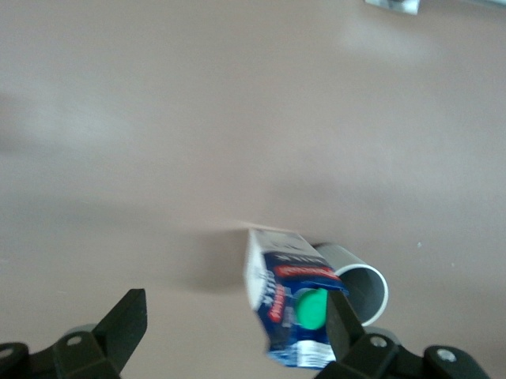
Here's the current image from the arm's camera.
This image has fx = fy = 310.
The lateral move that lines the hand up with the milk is 0.041 m right.
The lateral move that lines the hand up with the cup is 0.154 m right.
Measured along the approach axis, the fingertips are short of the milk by 0.095 m.
